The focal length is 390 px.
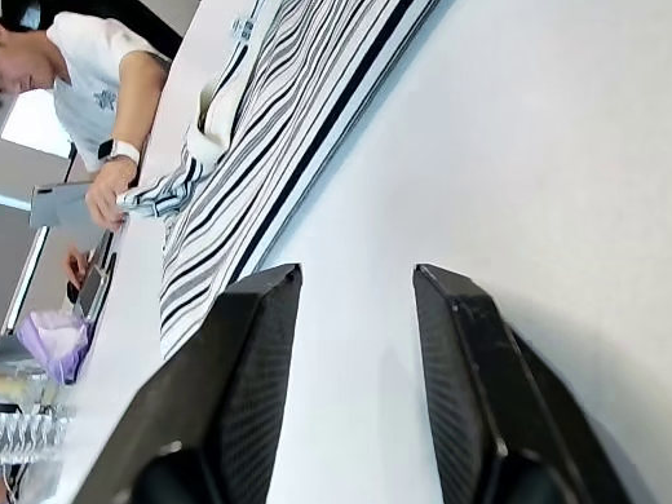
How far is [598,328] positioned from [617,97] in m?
0.05

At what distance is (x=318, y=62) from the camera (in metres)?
0.20

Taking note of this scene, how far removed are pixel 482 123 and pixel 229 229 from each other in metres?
0.16

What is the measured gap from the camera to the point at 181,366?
0.208 ft

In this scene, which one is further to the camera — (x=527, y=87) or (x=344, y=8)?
(x=344, y=8)

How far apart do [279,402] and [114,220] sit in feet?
2.44

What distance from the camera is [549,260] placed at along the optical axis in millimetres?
87

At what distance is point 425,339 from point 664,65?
8.0 centimetres

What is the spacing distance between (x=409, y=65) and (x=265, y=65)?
0.16m

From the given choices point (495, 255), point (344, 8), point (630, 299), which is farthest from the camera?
point (344, 8)

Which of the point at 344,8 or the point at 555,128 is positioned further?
the point at 344,8

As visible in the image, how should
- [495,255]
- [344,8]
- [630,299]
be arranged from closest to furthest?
[630,299] → [495,255] → [344,8]

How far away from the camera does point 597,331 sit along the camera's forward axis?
0.247 feet

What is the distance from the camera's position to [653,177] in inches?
2.97

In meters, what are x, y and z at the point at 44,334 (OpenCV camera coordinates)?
(-0.421, 0.120, 0.605)

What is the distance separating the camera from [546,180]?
9.4cm

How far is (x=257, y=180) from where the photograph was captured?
0.738 ft

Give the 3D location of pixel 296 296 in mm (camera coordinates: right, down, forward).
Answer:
(-10, 11, 100)

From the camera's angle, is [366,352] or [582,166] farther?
[366,352]

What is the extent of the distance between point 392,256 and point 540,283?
0.175ft

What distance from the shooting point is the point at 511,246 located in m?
0.10

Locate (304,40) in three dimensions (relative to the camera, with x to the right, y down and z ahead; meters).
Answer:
(-0.017, -0.119, 0.225)

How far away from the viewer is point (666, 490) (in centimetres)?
6.2
